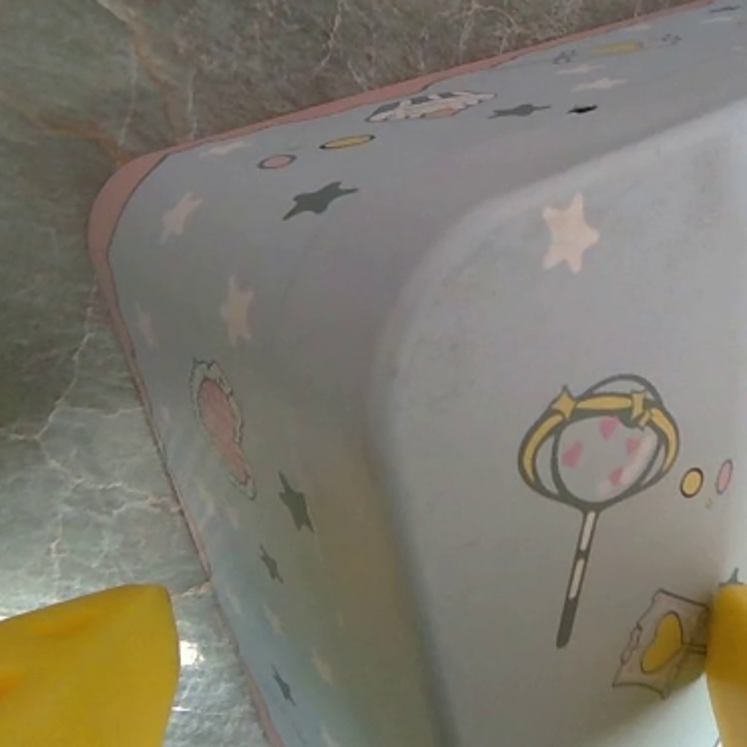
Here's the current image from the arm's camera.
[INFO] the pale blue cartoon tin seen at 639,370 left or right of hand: Right.
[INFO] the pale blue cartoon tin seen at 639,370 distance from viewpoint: 70mm.
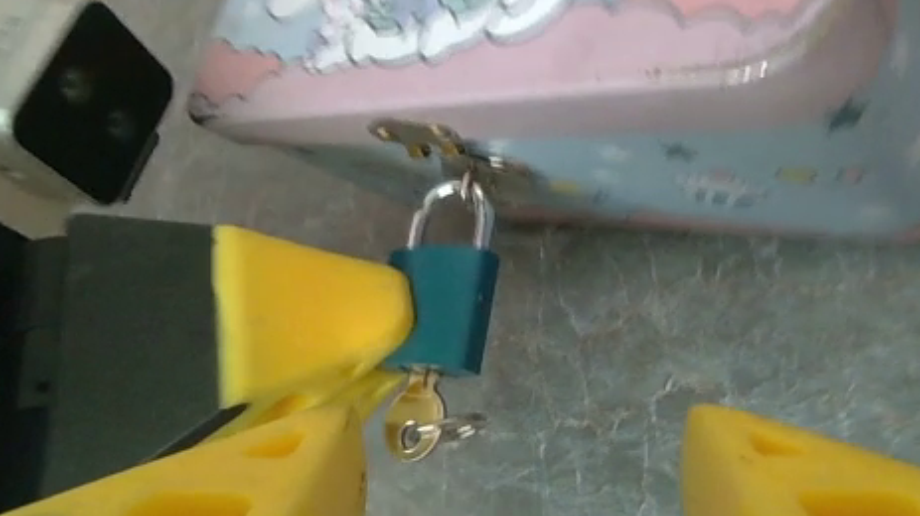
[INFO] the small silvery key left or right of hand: Left.
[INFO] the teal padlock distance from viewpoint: 152mm.
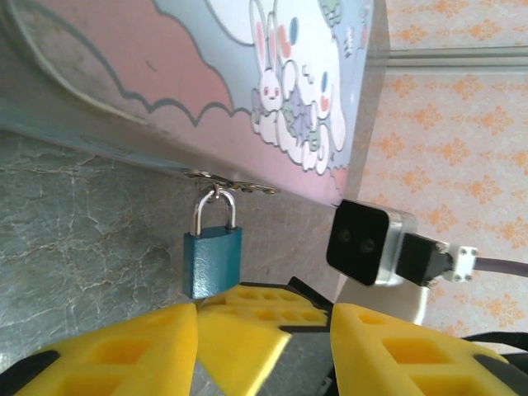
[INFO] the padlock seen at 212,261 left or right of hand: Left.
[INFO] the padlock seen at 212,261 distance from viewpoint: 128mm.
